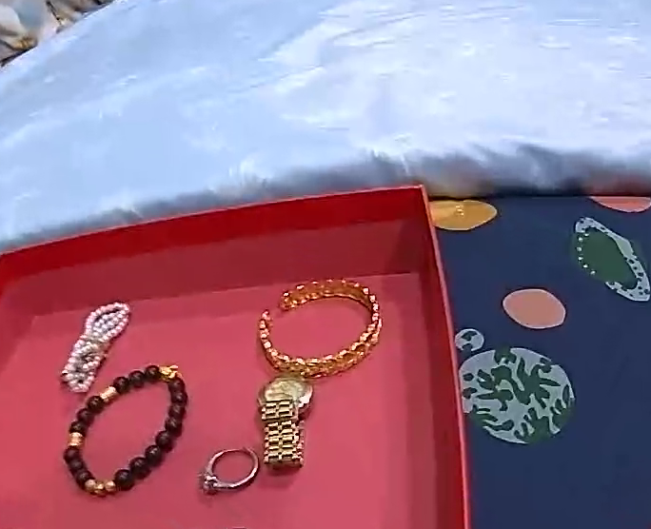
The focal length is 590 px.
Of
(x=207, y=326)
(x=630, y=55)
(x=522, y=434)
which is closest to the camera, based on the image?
(x=522, y=434)

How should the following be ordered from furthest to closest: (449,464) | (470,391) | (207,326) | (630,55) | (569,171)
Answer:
(630,55) > (569,171) > (207,326) > (470,391) > (449,464)

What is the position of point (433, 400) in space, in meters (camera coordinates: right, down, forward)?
(0.044, 0.052, 0.230)

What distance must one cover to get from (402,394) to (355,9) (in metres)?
0.57

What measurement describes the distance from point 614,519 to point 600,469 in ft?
0.07

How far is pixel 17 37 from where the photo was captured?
100.9cm

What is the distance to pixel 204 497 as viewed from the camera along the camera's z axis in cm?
20.8

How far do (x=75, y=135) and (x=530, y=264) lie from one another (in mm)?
381

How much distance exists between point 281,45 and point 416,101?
237 millimetres

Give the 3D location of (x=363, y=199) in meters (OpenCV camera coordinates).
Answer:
(0.018, -0.031, 0.280)

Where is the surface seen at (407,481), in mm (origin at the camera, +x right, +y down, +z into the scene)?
(31, 76, 201)

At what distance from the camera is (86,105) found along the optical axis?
0.54 metres

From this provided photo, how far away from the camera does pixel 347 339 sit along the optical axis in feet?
0.87

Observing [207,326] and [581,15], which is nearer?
[207,326]

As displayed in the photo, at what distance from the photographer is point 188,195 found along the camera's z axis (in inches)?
13.71

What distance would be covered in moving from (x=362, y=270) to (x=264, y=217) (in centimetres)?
5.5

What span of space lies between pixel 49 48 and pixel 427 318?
2.737 ft

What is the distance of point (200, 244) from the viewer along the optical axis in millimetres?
300

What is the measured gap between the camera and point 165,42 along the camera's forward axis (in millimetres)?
721

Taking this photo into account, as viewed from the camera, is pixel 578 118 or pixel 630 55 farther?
pixel 630 55

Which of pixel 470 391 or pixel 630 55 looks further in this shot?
pixel 630 55

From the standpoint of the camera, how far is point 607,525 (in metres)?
0.17

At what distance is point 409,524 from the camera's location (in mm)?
187
